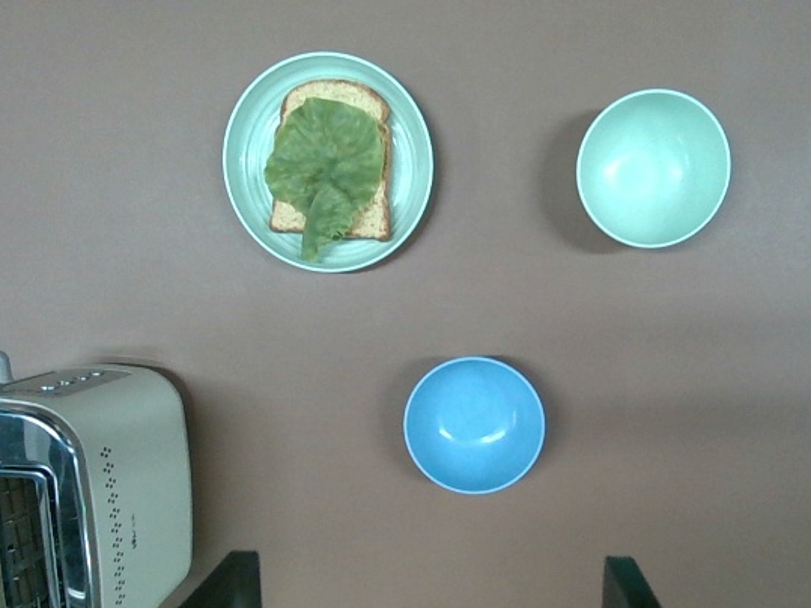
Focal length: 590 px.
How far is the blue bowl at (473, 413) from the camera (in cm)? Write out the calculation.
True size ≈ 13.7 cm
Opposite edges: (403, 425), (545, 425)
Size in the image = 545 - 403 = 142 px
Distance = focal length × true size / size in the image = 590 × 13.7 / 142 = 56.9 cm
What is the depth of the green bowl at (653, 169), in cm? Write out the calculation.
True size ≈ 13.7 cm
Opposite edges: (653, 89), (653, 247)
Size in the image = 247 - 89 = 158 px
Distance = focal length × true size / size in the image = 590 × 13.7 / 158 = 51.2 cm
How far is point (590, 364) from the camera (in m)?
0.601
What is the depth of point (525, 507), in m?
0.629
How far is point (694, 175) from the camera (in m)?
0.539
